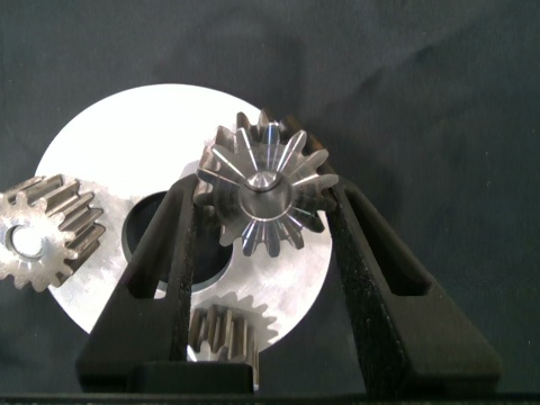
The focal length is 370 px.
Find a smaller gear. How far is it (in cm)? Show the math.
Pixel: (37, 225)
Endpoints: (1, 192), (77, 268)
Size in pixels = sqrt((77 - 1)^2 + (268 - 192)^2) = 107 px
Physical size ≈ 3.9 cm
Depth = focal length * physical size / size in pixels = 370 * 3.9 / 107 = 13.5 cm
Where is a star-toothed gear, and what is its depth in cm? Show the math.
Pixel: (262, 186)
Endpoints: (203, 158), (317, 215)
Size in pixels = sqrt((317 - 203)^2 + (215 - 158)^2) = 127 px
Physical size ≈ 3.8 cm
Depth = focal length * physical size / size in pixels = 370 * 3.8 / 127 = 11.1 cm
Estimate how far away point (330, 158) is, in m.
0.154
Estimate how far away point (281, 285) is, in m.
0.168
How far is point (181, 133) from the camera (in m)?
0.150
